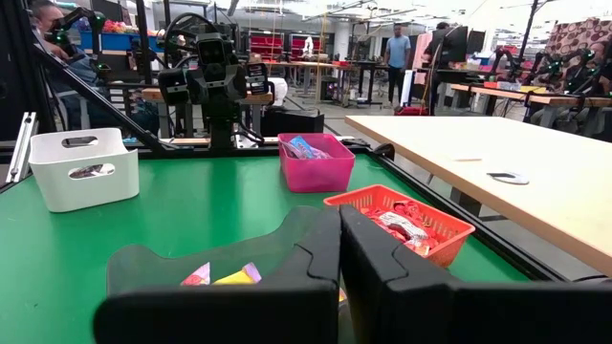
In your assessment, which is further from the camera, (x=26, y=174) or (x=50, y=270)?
(x=26, y=174)

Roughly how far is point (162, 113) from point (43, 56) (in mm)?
1681

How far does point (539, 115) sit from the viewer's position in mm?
3210

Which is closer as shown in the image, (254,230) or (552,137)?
(254,230)

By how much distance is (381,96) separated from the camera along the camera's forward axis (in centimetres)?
470.3

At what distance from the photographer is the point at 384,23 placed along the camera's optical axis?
178.18 inches

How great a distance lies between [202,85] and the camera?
522mm

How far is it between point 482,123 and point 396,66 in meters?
3.488

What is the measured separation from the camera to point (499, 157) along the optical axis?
0.790 metres

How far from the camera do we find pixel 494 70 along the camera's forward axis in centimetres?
350.4

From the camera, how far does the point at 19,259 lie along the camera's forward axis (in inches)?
14.10

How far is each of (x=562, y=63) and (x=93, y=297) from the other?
420.0 cm

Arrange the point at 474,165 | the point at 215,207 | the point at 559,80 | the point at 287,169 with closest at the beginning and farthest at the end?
the point at 215,207
the point at 287,169
the point at 474,165
the point at 559,80

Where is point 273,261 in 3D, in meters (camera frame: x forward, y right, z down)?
(0.328, -0.033, 0.096)

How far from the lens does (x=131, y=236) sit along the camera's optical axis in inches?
16.60

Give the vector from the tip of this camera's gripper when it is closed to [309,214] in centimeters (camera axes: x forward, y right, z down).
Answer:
(22.6, -0.5, 2.8)

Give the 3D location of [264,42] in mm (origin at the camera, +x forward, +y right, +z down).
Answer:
(4596, -592, -1898)

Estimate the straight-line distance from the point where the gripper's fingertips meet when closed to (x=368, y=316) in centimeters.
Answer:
4.0

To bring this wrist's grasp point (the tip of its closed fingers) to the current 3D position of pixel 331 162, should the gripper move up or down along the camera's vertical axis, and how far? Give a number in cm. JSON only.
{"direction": "up", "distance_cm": 3.2}

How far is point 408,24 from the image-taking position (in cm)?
447.4

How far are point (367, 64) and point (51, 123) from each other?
4400 mm

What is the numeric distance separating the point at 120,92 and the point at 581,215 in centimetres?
258.9

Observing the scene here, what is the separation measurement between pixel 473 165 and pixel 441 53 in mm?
3461

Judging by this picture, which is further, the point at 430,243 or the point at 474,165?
the point at 474,165

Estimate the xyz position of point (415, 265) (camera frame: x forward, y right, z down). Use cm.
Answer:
(6.6, 2.4, 2.0)

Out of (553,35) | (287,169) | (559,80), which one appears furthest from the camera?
(553,35)

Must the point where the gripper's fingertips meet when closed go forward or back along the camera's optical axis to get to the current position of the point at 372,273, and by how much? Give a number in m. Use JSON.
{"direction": "back", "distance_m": 0.040}
